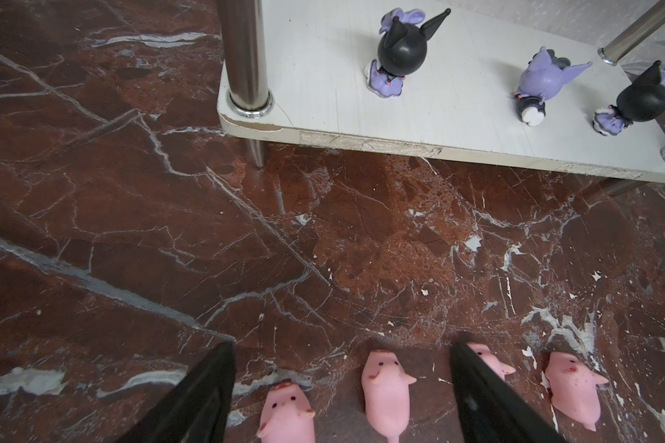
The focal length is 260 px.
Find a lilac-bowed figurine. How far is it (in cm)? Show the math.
Pixel: (402, 47)
Endpoints: (383, 35), (424, 58)
Span in the image = √((424 − 383)² + (58 − 35)²) = 47 px
True span ≈ 3.3 cm
Depth = focal length × true span / span in the image = 260 × 3.3 / 47 = 18.3 cm
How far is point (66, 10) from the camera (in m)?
0.246
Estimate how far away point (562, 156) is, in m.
0.248
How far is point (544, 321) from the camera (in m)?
0.250
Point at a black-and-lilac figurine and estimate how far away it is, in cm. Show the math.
Pixel: (548, 73)
Endpoints: (528, 65), (558, 92)
Span in the image = √((558 − 528)² + (92 − 65)²) = 40 px
True span ≈ 3.6 cm
Depth = focal length × true span / span in the image = 260 × 3.6 / 40 = 23.4 cm
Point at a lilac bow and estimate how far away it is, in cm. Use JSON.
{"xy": [414, 15], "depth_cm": 18.2}
